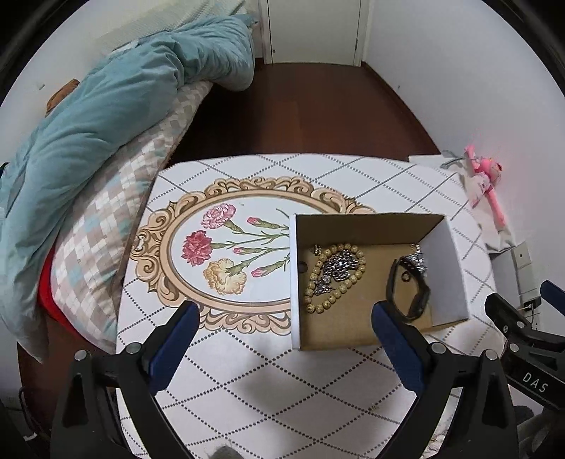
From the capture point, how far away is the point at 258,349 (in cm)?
20.8

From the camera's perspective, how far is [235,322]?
0.725 ft

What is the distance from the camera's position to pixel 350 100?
1.163 metres

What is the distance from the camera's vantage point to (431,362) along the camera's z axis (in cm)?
5.8

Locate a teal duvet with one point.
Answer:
(106, 113)

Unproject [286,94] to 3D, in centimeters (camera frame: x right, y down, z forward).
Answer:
(1.5, -95.4, 119.3)

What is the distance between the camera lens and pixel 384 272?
0.779 ft

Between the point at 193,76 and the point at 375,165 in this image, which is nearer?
the point at 375,165

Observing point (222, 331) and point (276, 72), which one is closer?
point (222, 331)

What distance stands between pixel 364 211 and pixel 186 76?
1.968ft

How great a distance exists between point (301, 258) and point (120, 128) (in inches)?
15.58

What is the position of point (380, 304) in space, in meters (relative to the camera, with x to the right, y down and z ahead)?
(0.050, 0.033, 0.101)

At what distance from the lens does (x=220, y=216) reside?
27.9 centimetres

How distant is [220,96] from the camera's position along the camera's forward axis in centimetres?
122.5

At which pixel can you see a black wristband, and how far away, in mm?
(406, 289), 226 mm

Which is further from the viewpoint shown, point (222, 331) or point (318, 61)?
point (318, 61)

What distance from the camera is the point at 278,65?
58.31 inches

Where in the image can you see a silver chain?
(341,264)

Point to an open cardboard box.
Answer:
(455, 268)

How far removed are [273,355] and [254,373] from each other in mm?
30

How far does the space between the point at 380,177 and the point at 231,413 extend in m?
0.374

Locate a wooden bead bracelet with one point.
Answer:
[332,300]
